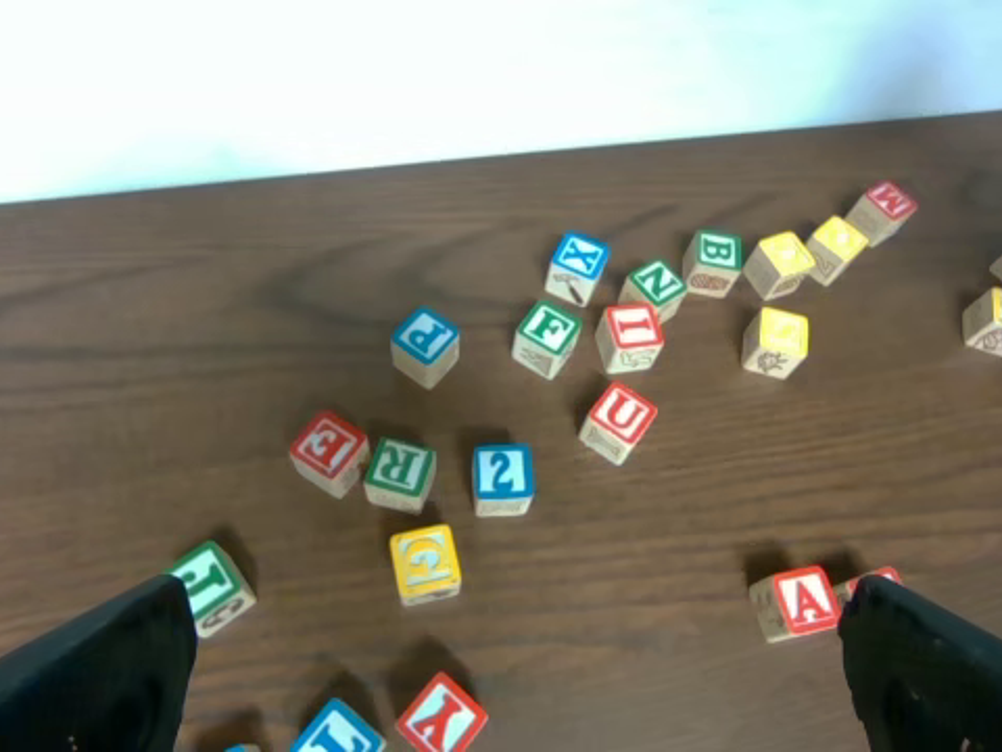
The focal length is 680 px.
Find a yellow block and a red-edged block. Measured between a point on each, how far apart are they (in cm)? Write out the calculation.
Yellow block: pixel (426, 562), depth: about 32.9 cm
Red-edged block: pixel (328, 450), depth: about 35.1 cm
Gap in the image plane: about 7.5 cm
Depth gap = 35.1 - 32.9 = 2.2 cm
Distance = sqrt(gap in the image plane^2 + depth gap^2) = sqrt(7.5^2 + 2.2^2) = 7.8 cm
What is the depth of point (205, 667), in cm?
32.4
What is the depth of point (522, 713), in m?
0.329
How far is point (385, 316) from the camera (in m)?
0.428
